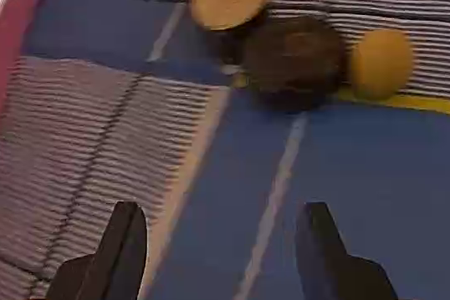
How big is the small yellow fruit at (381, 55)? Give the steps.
Physical size ≈ 2.8 cm
Edges: (381, 29), (381, 99)
Apparent size = 99 − 29 = 70 px
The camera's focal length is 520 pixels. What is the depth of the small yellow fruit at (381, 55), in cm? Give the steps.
Depth = focal length × physical size ÷ apparent size = 520 × 2.8 ÷ 70 = 20.8 cm
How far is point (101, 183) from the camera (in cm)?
20.6
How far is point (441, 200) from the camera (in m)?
0.17
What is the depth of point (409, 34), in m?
0.22
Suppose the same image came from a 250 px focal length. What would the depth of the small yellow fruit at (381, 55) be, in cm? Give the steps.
Depth = focal length × physical size ÷ apparent size = 250 × 2.8 ÷ 70 = 10.0 cm
